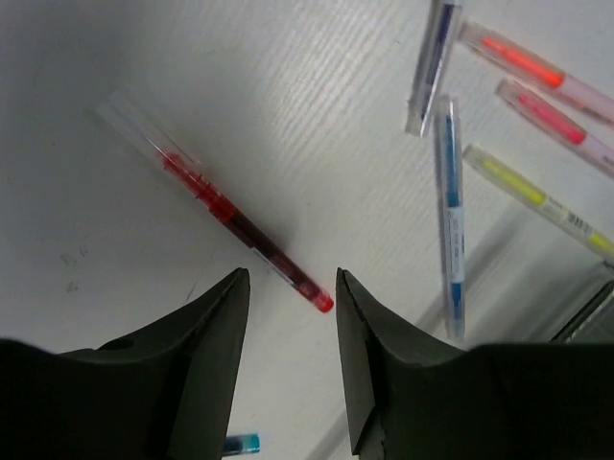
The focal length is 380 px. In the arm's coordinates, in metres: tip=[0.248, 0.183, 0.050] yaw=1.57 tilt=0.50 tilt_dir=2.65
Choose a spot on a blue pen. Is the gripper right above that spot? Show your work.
Blue pen: at (448, 129)
Where the gripper would land: (274, 234)
Offset right in the image ~ 0.083 m
Offset up in the image ~ 0.048 m
Image right, in the arm's axes = (cos(yaw), sin(yaw)) = (cos(1.57), sin(1.57)) = (0.001, 1.000)
Image up, in the arm's axes = (-sin(yaw), cos(yaw)) = (-1.000, 0.001)
Move = offset right * image right + offset up * image up = 0.083 * (0.001, 1.000) + 0.048 * (-1.000, 0.001) = (-0.048, 0.083) m
New position = tip + move = (0.248, 0.183) + (-0.048, 0.083) = (0.200, 0.266) m
Length of the move = sqrt((-0.048)**2 + 0.083**2) = 0.096 m
Lined up (within 0.02 m)? 0.096 >= 0.02, so no
